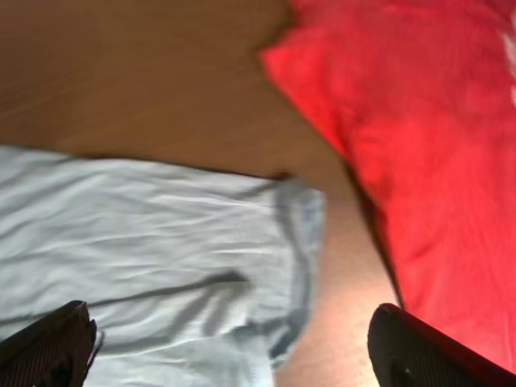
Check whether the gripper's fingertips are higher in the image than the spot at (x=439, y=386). yes
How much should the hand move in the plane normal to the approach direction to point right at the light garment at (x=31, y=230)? left: 168 mm, then down: 79 mm
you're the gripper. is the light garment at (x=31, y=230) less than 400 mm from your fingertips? yes
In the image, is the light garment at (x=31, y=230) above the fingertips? yes
